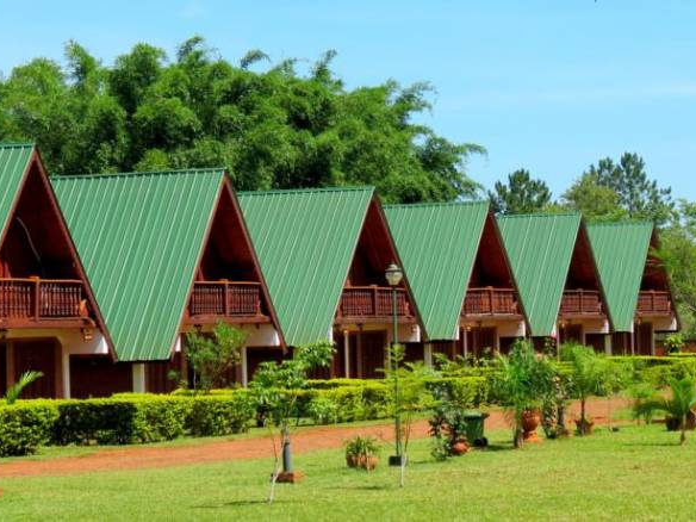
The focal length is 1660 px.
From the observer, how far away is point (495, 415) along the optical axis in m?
38.0

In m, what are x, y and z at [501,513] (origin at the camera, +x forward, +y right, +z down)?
(16.81, 1.55, 2.55)

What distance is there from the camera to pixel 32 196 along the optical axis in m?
32.2

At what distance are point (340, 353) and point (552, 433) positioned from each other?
16107mm

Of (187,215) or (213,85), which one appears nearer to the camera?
(187,215)

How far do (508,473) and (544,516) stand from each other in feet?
18.2

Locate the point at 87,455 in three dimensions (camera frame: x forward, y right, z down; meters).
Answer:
(27.38, -4.27, 3.20)

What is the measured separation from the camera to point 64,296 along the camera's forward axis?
3235cm

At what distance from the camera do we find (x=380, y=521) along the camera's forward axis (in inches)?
645

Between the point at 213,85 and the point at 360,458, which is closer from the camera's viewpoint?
the point at 360,458

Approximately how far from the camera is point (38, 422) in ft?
92.3

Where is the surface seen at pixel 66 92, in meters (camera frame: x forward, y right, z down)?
(68.71, -11.59, -6.94)

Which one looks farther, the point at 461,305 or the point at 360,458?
the point at 461,305

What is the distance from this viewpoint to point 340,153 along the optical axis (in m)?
64.7

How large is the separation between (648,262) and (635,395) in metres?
34.8

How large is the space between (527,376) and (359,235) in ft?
47.8

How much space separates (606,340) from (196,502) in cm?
4339

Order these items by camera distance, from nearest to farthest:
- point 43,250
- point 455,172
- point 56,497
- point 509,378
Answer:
point 56,497
point 509,378
point 43,250
point 455,172

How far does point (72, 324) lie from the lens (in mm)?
32283

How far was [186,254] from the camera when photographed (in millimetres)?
36149

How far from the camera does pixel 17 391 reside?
28.1 metres

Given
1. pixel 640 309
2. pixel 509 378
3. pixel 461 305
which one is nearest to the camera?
pixel 509 378

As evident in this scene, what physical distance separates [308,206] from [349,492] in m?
24.5
